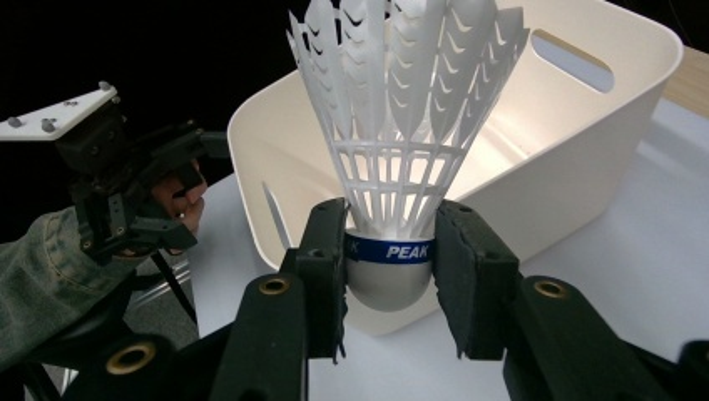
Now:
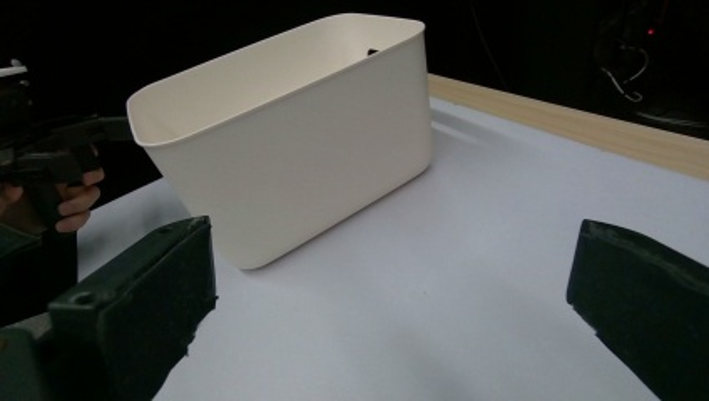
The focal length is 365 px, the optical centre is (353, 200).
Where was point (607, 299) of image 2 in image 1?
on the gripper
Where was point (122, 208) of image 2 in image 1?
[222, 198]
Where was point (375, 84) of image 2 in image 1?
[582, 155]
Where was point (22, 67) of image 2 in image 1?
[111, 89]
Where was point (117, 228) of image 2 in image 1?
[221, 227]
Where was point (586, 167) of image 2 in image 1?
out of view
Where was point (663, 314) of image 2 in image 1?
on the gripper
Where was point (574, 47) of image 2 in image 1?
out of view
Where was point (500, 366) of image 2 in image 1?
out of view
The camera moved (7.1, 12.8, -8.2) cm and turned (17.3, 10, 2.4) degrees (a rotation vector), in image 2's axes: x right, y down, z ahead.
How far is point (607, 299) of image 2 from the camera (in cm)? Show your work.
Match in image 1: it moves with the camera, so can't triangulate
Depth ≈ 6.5 cm
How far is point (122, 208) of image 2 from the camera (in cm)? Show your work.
Match in image 1: (222, 198)
Lens distortion: small
With the camera's turn undone = (222, 198) rotated by (-17.3, -10, -2.4) degrees = (138, 325)
Parallax in y = 325 - 208 = 117 px
Pixels from centre = 325 - 200 = 125 px
Depth = (focal length * move down - pixels from centre * move ahead) / parallax = (365 * 12.8 - 125 * (-8.2)) / 117 = (4672 - (-1025)) / 117 = 5697 / 117 = 48.7 cm
